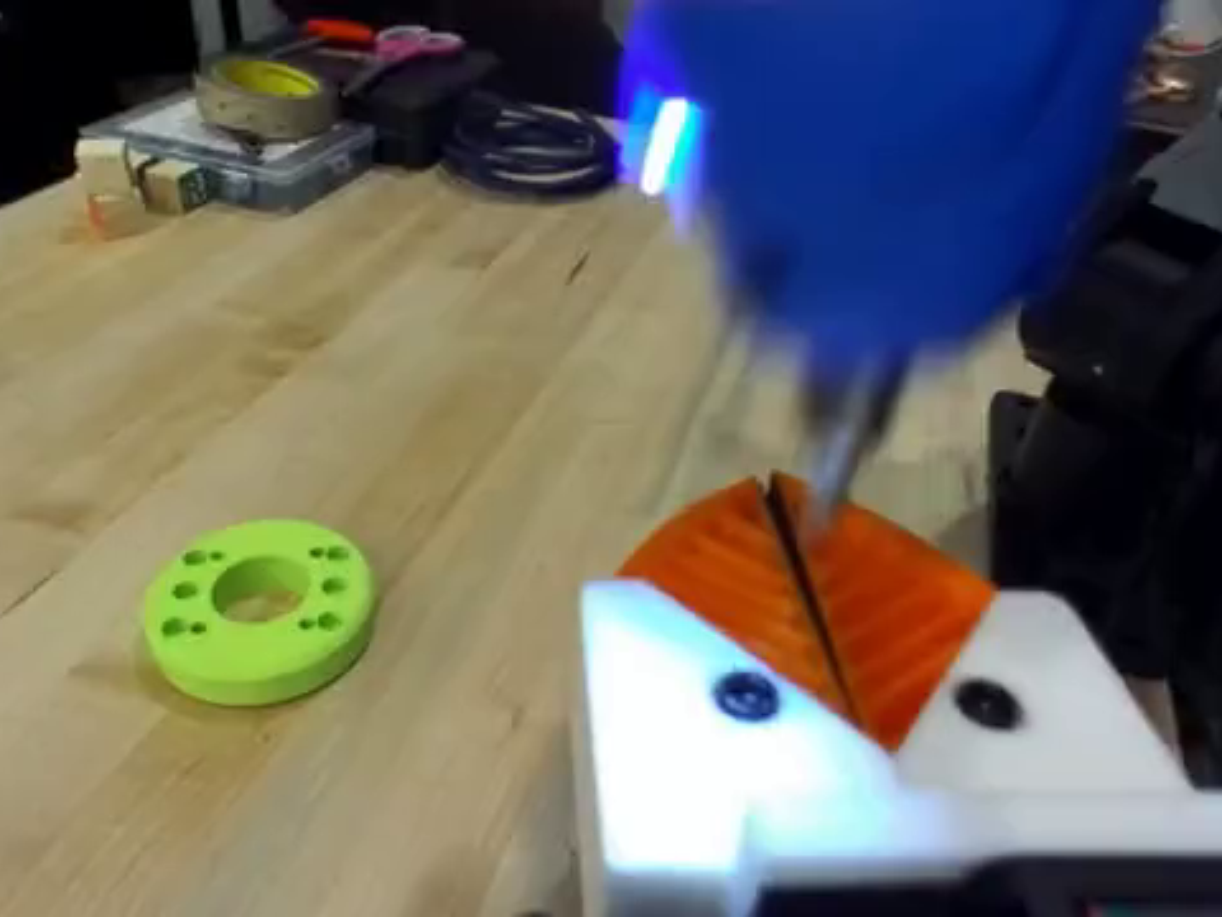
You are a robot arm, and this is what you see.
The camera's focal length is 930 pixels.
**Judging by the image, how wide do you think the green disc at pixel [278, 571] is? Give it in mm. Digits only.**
86

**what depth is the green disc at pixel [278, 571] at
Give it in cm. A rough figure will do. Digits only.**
39

